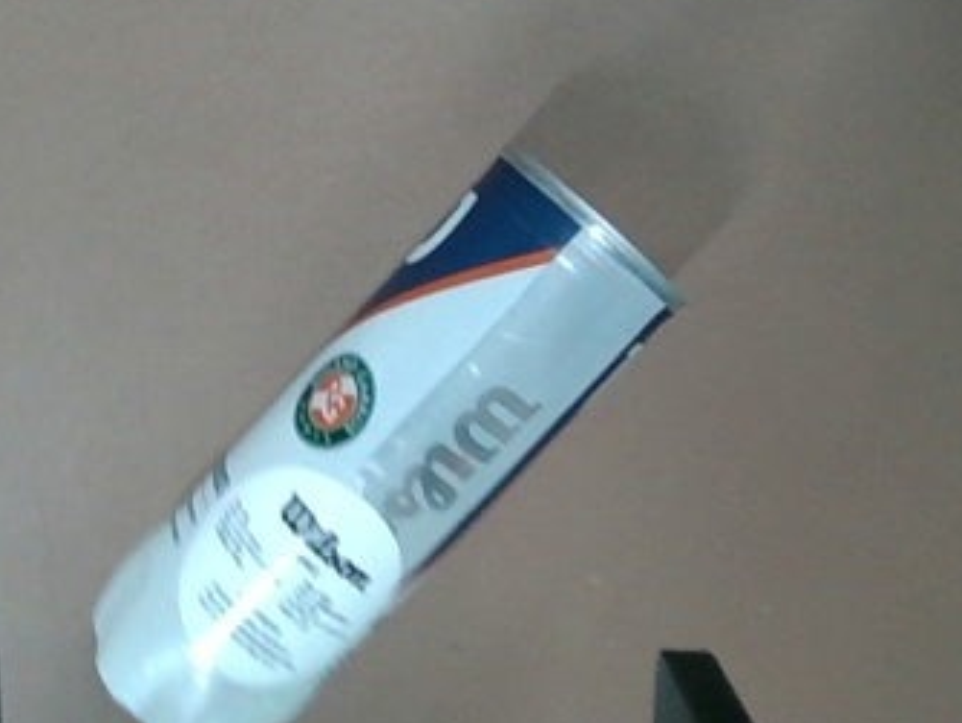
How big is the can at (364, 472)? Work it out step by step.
Physical size ≈ 20.7 cm
Edges: (136, 718), (603, 216)
Size in the image = √((603 - 136)² + (718 - 216)²) = 686 px
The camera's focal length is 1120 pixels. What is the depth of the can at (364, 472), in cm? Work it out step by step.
Distance from the camera = focal length · physical size / size in the image = 1120 · 20.7 / 686 = 33.8 cm
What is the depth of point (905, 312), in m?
0.390
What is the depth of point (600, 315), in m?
0.321
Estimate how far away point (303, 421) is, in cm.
33.2
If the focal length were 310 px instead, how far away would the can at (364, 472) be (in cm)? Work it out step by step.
Distance from the camera = focal length · physical size / size in the image = 310 · 20.7 / 686 = 9.4 cm
